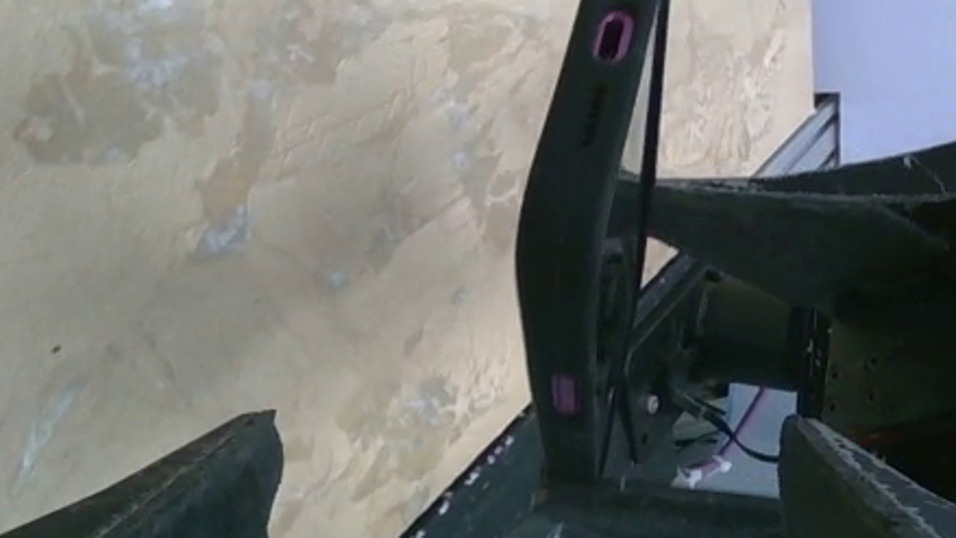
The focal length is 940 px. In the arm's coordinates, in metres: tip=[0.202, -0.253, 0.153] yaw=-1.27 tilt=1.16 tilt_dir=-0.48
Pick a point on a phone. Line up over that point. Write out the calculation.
Phone: pixel (573, 251)
Where the gripper would land: (26, 337)
Offset right in the picture ~ 0.007 m
Offset up in the picture ~ 0.028 m
Picture right, in the arm's axes = (cos(yaw), sin(yaw)) = (cos(-1.27), sin(-1.27)) = (0.296, -0.955)
Picture up, in the arm's axes = (-sin(yaw), cos(yaw)) = (0.955, 0.296)
Move = offset right * picture right + offset up * picture up = 0.007 * (0.296, -0.955) + 0.028 * (0.955, 0.296) = (0.029, 0.002) m
Goal = tip + move = (0.202, -0.253) + (0.029, 0.002) = (0.231, -0.251) m
Distance to move = sqrt(0.029**2 + 0.002**2) = 0.029 m
Lined up before moving (within 0.02 m)? 0.029 >= 0.02, so no
